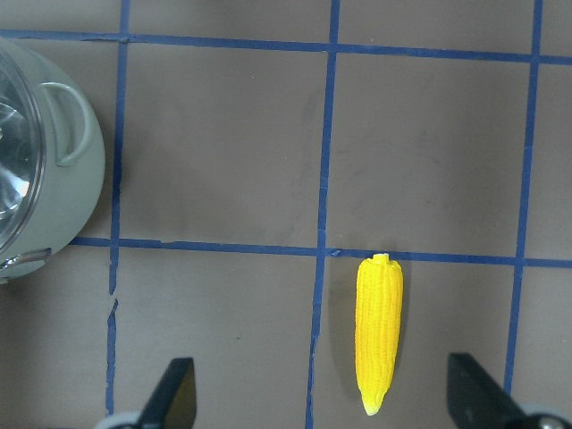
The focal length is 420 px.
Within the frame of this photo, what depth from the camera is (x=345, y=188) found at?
0.484 metres

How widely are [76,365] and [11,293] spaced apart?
0.378 feet

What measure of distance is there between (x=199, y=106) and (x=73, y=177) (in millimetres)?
161

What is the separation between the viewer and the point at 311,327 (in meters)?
0.494

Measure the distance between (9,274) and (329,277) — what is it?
1.094 feet

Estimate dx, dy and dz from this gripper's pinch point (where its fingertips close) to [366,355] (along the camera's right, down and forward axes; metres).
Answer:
(0.076, 0.096, 0.298)

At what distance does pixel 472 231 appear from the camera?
48.6 centimetres

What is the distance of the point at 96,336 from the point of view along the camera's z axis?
49.6 cm

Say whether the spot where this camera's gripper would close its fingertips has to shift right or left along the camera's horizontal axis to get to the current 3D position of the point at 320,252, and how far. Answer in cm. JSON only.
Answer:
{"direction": "right", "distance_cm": 2.7}

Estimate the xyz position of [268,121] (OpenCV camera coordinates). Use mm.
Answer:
(-21, -109, 479)

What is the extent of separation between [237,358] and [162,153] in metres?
0.259

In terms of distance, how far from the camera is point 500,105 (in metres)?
0.477

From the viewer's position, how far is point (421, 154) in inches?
18.93

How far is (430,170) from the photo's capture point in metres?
0.482

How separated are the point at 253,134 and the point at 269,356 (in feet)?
0.864

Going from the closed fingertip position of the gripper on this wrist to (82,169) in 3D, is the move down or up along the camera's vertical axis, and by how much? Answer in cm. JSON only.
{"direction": "up", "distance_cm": 10.3}

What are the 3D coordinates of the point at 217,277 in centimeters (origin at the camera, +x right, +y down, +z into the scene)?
(-8.2, 7.3, 49.1)

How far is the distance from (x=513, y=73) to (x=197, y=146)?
0.373m

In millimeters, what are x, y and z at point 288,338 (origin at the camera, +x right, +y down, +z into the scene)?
(1, 146, 495)

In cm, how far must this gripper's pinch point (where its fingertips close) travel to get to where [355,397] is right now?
38.2

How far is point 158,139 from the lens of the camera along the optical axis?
481 mm

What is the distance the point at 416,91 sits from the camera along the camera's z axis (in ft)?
1.563
